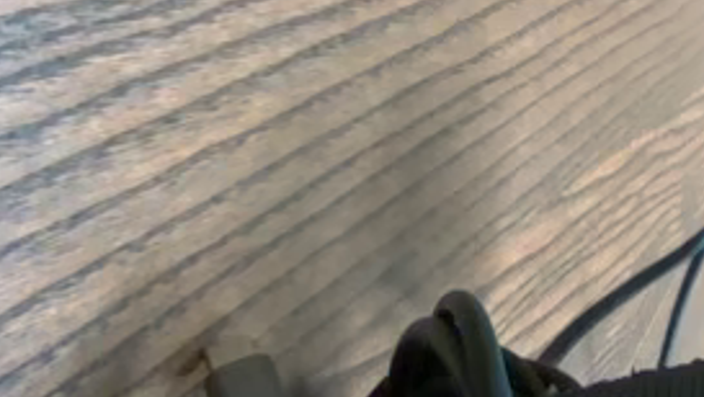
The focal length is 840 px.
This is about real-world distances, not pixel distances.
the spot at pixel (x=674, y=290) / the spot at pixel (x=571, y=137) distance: 0.169 meters.
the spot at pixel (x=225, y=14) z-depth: 0.152 meters.
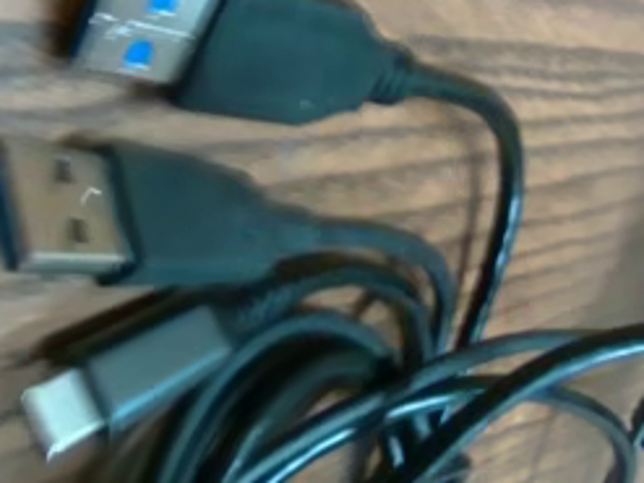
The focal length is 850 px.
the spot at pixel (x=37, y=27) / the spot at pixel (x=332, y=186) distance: 0.059 meters.
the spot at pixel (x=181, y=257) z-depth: 0.091 meters.
